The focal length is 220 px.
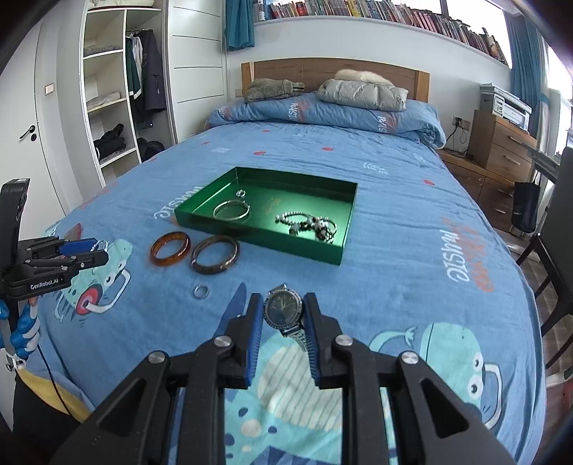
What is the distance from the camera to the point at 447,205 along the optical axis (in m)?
0.44

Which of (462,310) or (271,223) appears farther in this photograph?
(271,223)

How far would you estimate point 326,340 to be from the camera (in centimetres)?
7.4

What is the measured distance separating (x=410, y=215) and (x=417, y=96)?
146.7 cm

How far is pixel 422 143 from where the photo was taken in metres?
1.03

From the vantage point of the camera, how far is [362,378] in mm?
52

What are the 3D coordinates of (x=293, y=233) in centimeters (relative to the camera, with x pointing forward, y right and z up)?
(35.2, 1.5, 1.2)

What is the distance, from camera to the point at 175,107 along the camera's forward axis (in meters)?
1.27

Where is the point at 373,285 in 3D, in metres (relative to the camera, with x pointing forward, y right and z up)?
(0.266, 0.117, -0.058)

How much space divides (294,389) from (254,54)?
2182 mm

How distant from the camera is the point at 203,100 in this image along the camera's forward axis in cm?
150.9

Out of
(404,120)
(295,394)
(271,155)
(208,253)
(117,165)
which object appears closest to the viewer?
(295,394)

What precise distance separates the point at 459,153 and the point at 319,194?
1.63 m

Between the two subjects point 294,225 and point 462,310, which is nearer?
point 462,310

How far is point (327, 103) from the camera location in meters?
1.12

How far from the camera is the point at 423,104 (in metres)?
1.06

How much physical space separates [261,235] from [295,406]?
228mm

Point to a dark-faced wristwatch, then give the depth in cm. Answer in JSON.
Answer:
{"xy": [283, 311], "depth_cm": 10.7}
